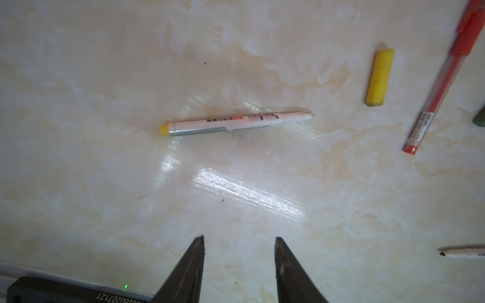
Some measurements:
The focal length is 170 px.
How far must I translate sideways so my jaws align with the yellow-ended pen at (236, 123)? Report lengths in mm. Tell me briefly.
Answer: 3mm left, roughly.
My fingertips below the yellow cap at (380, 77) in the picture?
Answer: Yes.
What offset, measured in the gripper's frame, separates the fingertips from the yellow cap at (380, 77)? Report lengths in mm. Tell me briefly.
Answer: 116mm right, 74mm up and 87mm forward from the fingertips.
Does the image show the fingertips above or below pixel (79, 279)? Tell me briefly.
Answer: In the image, the fingertips are above pixel (79, 279).
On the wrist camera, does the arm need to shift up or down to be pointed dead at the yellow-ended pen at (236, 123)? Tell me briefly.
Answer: In the picture, up.
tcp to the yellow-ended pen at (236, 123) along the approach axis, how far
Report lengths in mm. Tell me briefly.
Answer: About 74mm.
